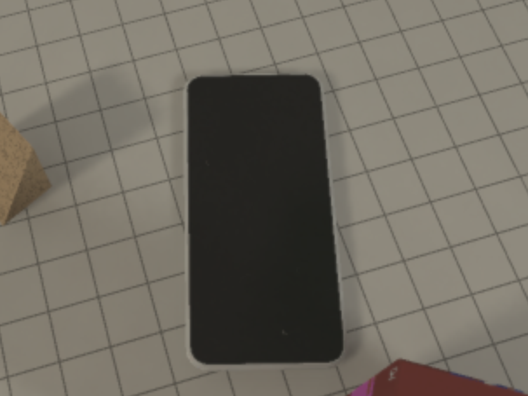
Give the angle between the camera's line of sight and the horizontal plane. Approx. 69 deg.
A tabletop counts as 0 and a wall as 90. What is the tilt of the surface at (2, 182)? Approx. 57 deg.
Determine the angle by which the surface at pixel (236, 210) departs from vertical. Approx. 90 deg.
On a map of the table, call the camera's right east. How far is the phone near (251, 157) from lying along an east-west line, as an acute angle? Approx. 87 deg.
